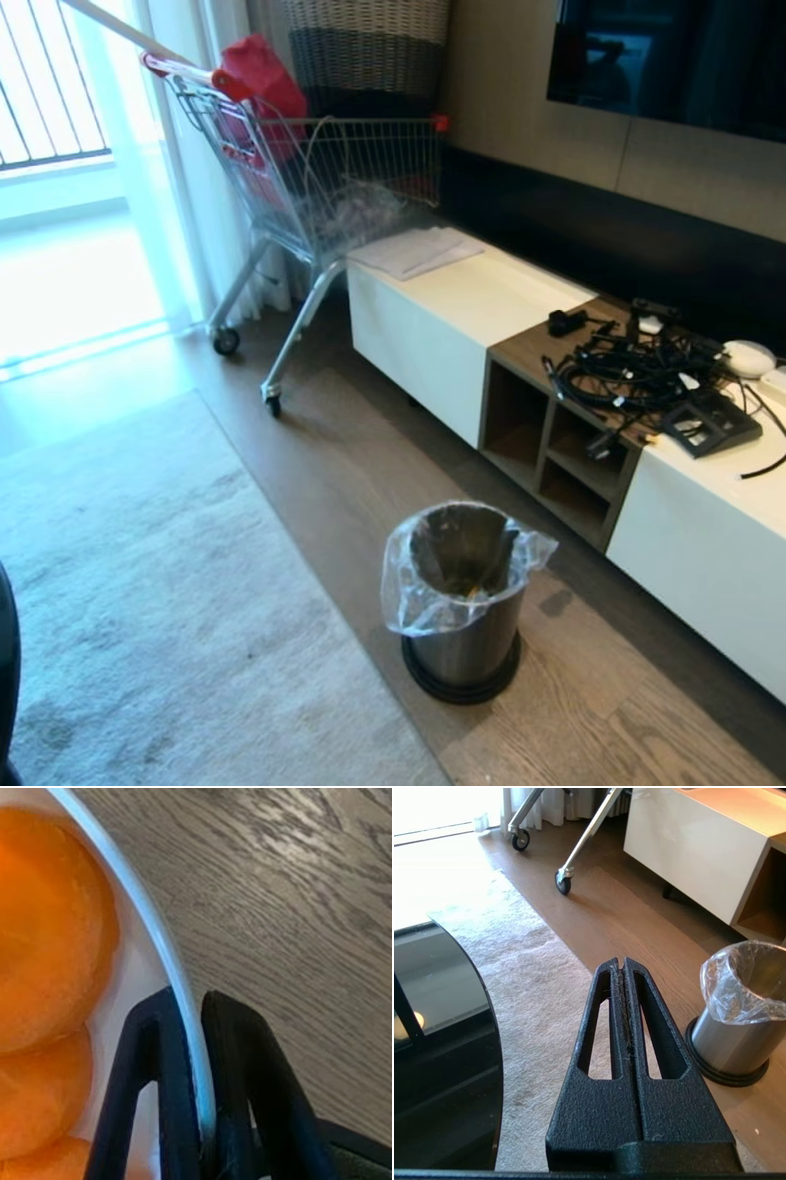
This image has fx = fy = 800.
Let me know the depth of pixel [308, 1066]. Give it in mm. Leave out the unit.
Answer: 713
What's the distance between pixel [386, 1127] and pixel [231, 813] in mm? Leave out the unit.
Answer: 312
Camera distance of pixel [208, 947] in mm? Leave out the unit.
Answer: 705
Estimate the distance that separates pixel [308, 1066] and pixel [329, 1087]. Give it in mm. Leave out the unit.
Answer: 29
